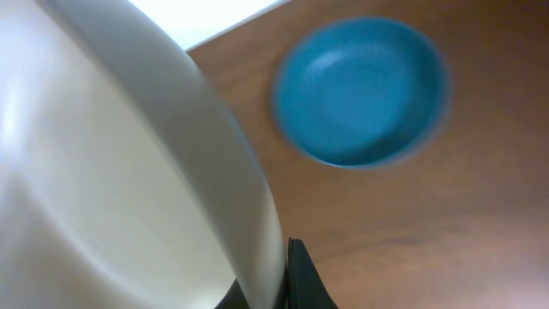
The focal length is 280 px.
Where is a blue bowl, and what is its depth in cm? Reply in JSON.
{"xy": [361, 93], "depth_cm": 38.6}
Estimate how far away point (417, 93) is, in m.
0.354
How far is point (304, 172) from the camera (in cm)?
38.6
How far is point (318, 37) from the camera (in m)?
0.383
